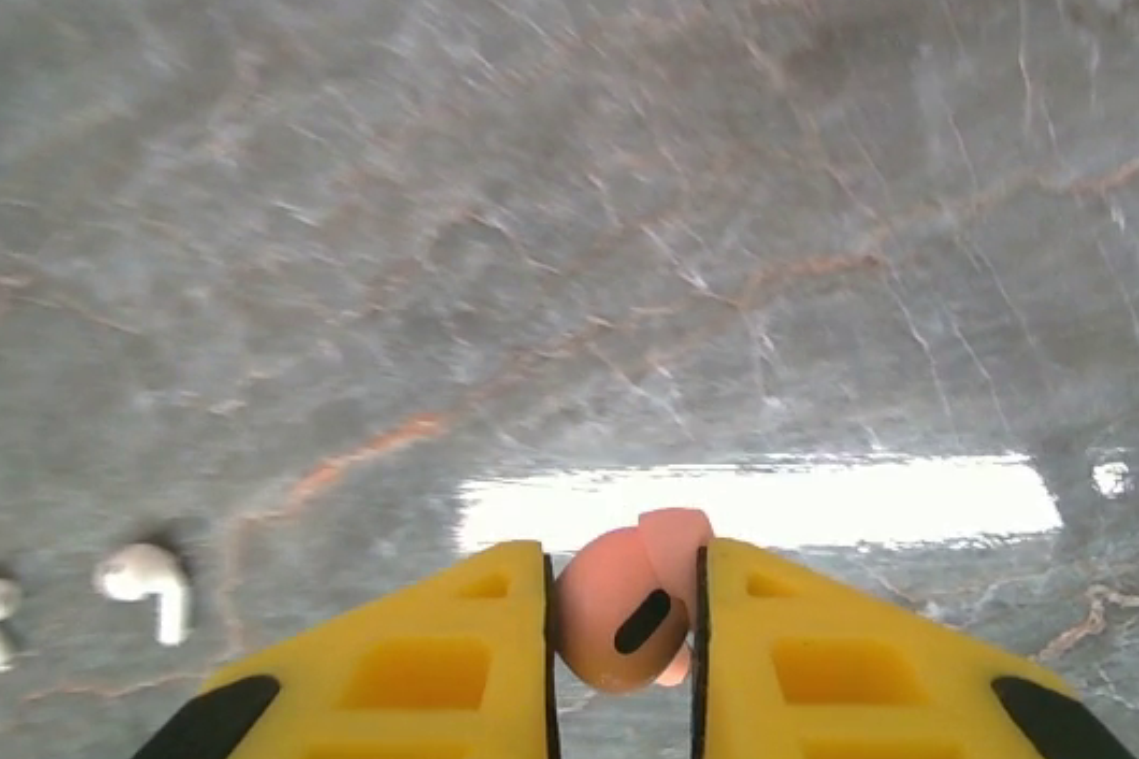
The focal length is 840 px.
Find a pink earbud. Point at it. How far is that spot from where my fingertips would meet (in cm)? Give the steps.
Where the fingertips would meet: pixel (635, 584), depth: about 9.3 cm
Pink earbud: pixel (626, 592), depth: about 8.8 cm
Ahead = object depth - fingertip depth = 8.8 - 9.3 = -0.5 cm
Right of the fingertips: about -0.1 cm
Down from the fingertips: about -0.1 cm
Total distance = sqrt(ahead^2 + right^2 + down^2) = sqrt((-0.5)^2 + (-0.1)^2 + (-0.1)^2) = 0.5 cm
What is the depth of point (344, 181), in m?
0.199
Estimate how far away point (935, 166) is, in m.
0.166
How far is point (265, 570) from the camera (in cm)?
23.2
